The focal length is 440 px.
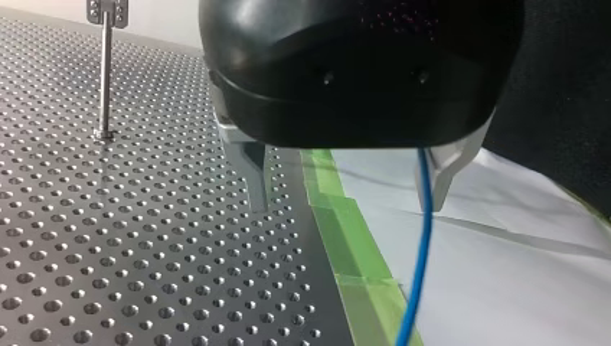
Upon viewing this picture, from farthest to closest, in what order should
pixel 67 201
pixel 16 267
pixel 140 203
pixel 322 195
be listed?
pixel 322 195 > pixel 140 203 > pixel 67 201 > pixel 16 267

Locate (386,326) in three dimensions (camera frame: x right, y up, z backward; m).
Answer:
(0.051, -0.094, -0.294)

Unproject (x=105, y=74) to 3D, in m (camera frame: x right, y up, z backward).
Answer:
(-0.182, 0.100, -0.390)

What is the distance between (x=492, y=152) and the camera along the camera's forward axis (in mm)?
733

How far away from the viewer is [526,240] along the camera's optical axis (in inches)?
18.65

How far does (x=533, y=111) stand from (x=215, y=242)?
1.840 ft

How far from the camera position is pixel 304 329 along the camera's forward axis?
27.4cm

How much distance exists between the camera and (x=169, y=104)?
0.53m

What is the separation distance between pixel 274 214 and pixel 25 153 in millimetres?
210

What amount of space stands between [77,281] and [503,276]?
1.120ft

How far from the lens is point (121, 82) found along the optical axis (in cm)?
54.8

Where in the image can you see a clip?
(108, 74)

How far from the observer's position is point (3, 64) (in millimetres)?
505

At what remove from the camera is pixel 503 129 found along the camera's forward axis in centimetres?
71.4

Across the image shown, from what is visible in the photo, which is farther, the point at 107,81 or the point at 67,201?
the point at 107,81

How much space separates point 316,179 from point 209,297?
0.21 meters

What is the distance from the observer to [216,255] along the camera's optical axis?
31.2 cm

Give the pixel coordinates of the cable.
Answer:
(425, 232)

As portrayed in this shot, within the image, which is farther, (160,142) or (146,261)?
(160,142)
